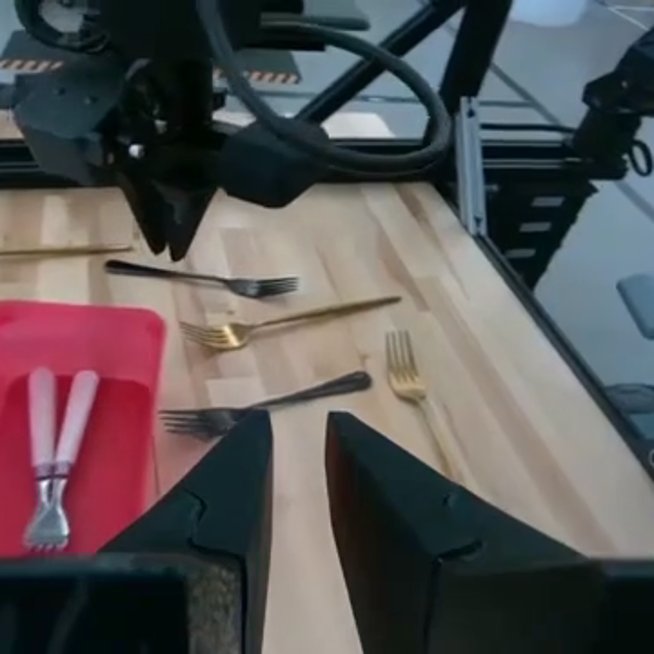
Which direction, right or left as seen in the image, should the gold fork near (227, 336) be nudged to get it closer to the handle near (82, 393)?
left
If the image is turned a quarter turn counterclockwise, does the handle end up lower or higher than the dark fork near (202, 424)?
lower
